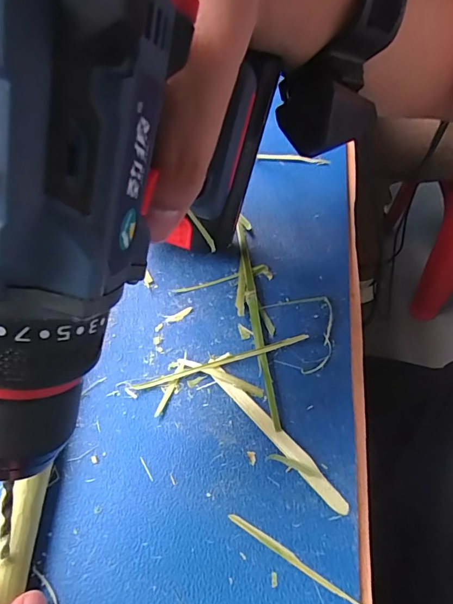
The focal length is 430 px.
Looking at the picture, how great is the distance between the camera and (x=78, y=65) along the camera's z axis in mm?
84

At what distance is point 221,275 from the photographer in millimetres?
285

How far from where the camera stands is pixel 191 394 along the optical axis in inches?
8.88

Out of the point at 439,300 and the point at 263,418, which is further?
the point at 439,300

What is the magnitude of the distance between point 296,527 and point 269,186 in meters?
0.250

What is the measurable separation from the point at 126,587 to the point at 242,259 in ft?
0.658

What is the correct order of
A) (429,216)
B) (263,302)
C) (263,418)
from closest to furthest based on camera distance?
(263,418) < (263,302) < (429,216)

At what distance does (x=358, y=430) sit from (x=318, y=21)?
0.660ft

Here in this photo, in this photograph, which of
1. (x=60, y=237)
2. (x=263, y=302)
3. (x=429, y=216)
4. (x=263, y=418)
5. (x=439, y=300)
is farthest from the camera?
(x=429, y=216)

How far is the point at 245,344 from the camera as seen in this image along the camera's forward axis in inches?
9.71

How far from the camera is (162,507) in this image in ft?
0.610

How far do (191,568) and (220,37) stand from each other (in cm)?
19.2

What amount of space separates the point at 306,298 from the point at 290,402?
0.073 m

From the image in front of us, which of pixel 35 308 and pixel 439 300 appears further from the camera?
pixel 439 300

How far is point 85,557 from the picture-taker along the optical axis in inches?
6.76

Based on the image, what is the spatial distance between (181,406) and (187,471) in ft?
0.118

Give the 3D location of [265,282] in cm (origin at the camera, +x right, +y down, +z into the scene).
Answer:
(2.4, -0.8, 28.0)

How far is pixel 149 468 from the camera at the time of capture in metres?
0.198

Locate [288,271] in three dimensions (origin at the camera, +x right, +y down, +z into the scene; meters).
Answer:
(0.040, -0.015, 0.286)

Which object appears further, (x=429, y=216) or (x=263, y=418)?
(x=429, y=216)

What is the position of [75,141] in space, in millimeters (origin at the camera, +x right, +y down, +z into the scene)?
(-30, -30, 88)

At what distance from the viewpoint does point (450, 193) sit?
1059 mm

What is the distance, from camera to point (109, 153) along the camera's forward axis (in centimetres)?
9.4
